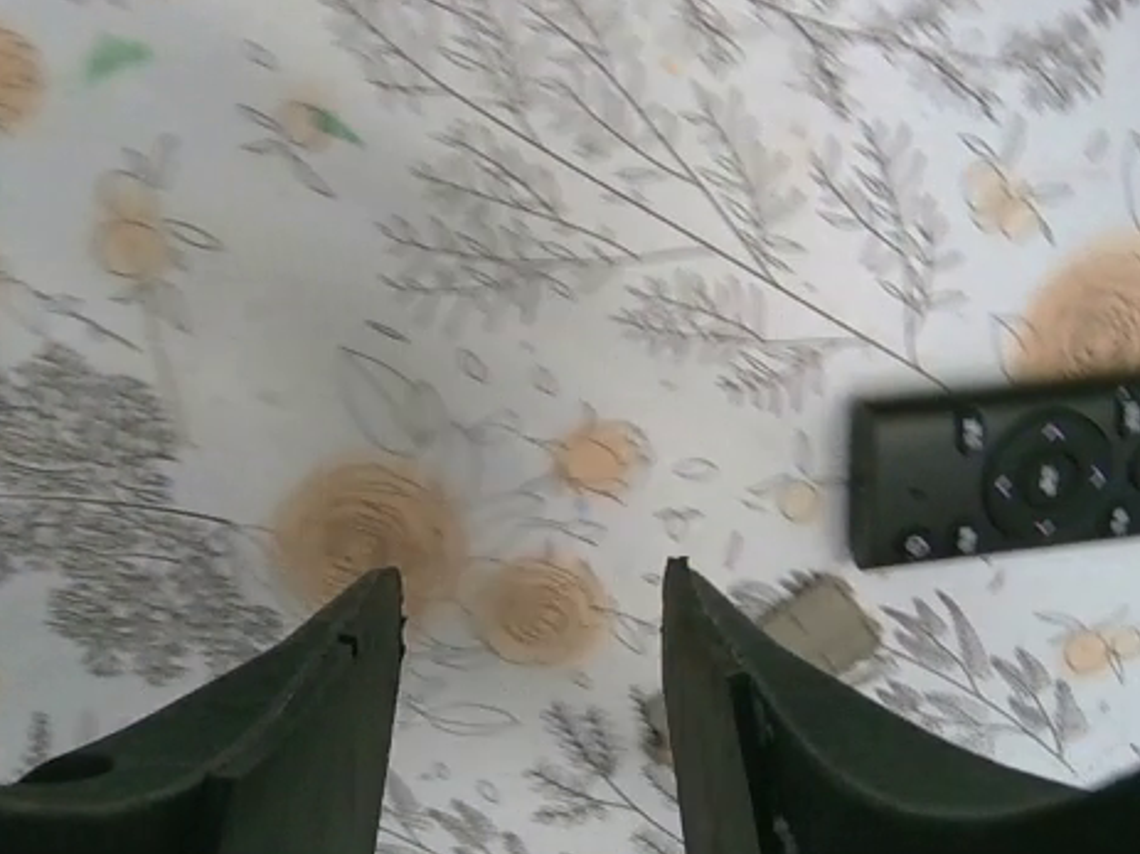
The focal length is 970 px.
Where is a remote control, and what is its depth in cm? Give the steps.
Position in the image: (1013, 468)
Endpoints: (1081, 382), (1096, 538)
Apparent size = √((1096 − 1081)² + (538 − 382)²) = 157 px
True size ≈ 3.6 cm
Distance from the camera = focal length × true size ÷ apparent size = 970 × 3.6 ÷ 157 = 22.2 cm
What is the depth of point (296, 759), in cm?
8.6
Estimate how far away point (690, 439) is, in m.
0.21
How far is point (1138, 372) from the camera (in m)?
0.21
